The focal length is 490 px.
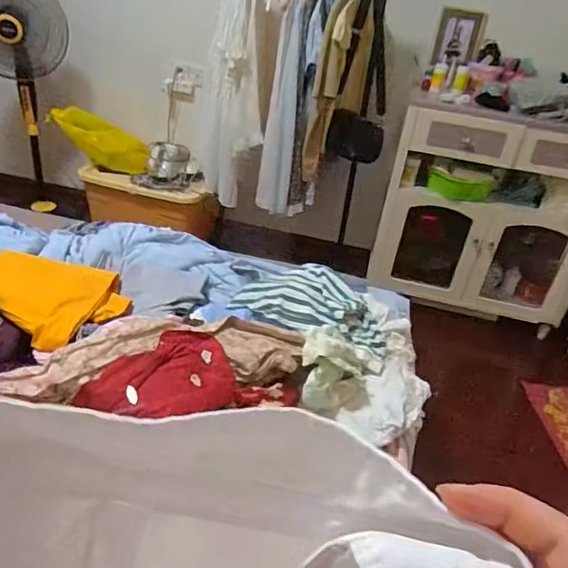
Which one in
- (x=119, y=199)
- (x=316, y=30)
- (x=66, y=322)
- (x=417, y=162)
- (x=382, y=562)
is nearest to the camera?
(x=382, y=562)

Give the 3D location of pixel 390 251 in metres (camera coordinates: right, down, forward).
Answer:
(0.493, -0.152, 2.258)

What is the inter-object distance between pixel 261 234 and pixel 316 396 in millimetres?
1505

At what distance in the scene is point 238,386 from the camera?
3.022 ft

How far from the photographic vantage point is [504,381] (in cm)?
227.6

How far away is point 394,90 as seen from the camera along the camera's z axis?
2.307 m

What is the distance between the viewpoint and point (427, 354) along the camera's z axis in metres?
2.408

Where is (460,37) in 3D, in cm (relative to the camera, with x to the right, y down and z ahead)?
(78.5, -109.6, 216.2)

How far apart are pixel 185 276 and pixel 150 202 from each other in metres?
1.171

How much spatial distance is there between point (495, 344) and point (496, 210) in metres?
0.651

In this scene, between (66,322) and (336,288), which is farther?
(336,288)

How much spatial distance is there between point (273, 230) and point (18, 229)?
115.8 centimetres

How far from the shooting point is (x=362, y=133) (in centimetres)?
214.9

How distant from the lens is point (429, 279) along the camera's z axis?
2.263 metres

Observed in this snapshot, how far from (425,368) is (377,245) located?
66.1 centimetres

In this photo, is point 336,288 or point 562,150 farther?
point 562,150

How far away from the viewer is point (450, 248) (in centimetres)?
221.2

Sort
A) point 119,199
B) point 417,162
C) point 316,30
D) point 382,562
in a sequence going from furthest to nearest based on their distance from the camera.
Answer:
1. point 119,199
2. point 417,162
3. point 316,30
4. point 382,562

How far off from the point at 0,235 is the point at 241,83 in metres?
1.162

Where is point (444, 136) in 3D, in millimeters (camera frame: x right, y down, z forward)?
(657, -606, 1999)

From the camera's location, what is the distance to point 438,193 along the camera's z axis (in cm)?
215.5

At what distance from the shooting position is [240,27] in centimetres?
200.8

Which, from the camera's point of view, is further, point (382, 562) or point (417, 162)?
point (417, 162)
